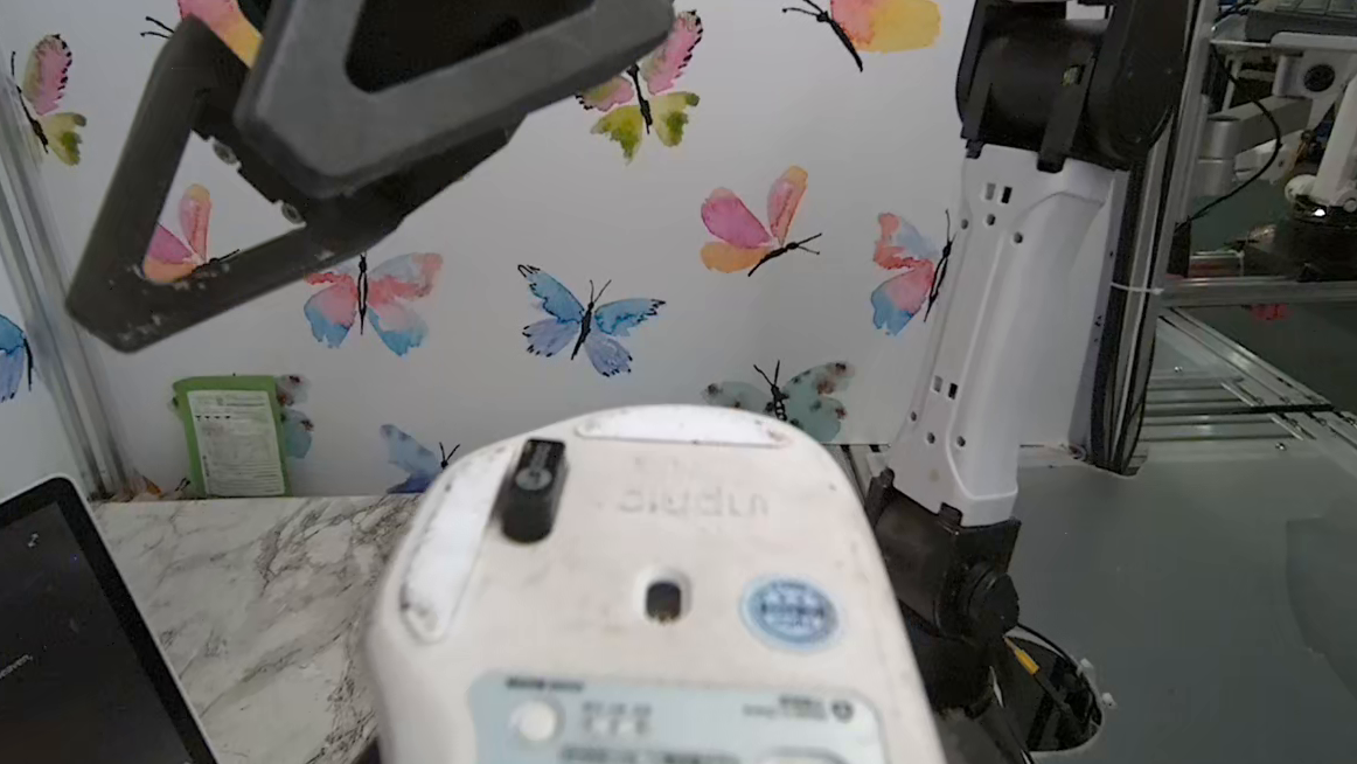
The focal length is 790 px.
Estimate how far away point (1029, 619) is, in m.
0.595
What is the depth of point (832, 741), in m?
0.070
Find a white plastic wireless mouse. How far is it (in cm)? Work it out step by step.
Pixel: (665, 693)
Opposite edges: (375, 703), (927, 703)
Apparent size = 927 - 375 = 552 px
Real size ~ 5.2 cm
Distance = focal length * real size / apparent size = 790 * 5.2 / 552 = 7.4 cm
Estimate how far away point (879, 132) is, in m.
0.709
